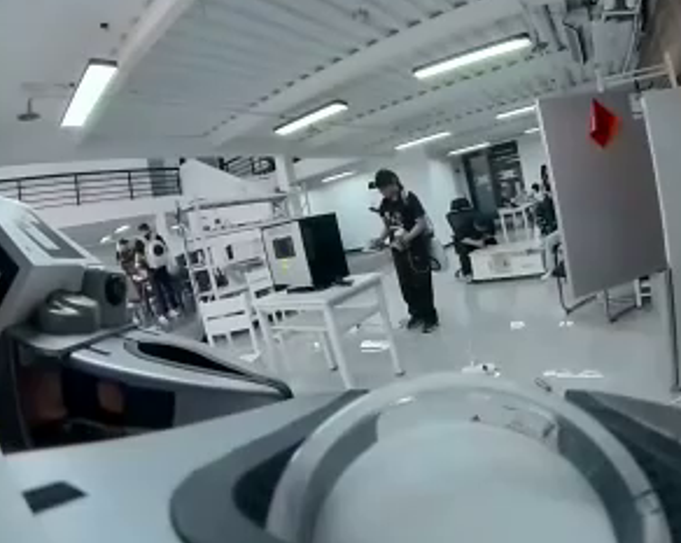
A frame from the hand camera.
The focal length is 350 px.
<question>From the viewpoint of this shot, is the surface at (472, 45) under 2 m away?</question>
<answer>no</answer>
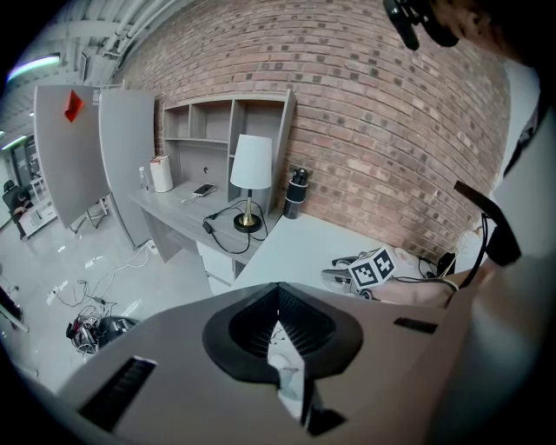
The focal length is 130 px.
<question>From the viewpoint of this shot, is the surface at (206, 236) under 0.26 m away?</question>
<answer>no</answer>
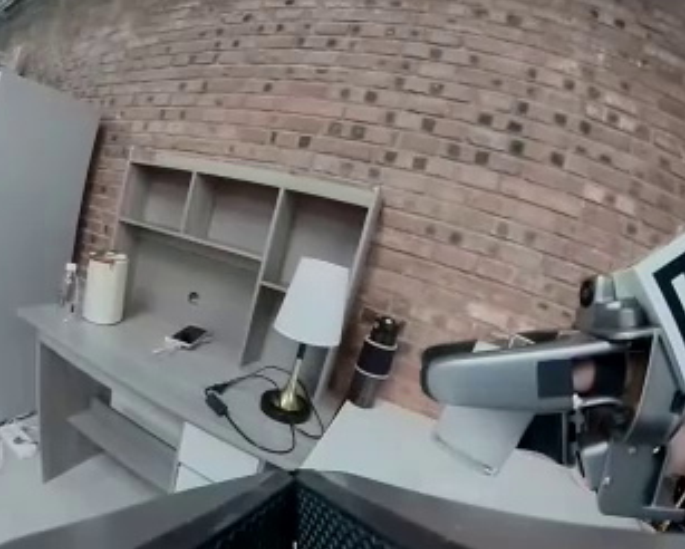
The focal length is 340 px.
<question>From the viewpoint of this shot, is the surface at (193, 293) under 0.6 m away?</question>
<answer>no</answer>
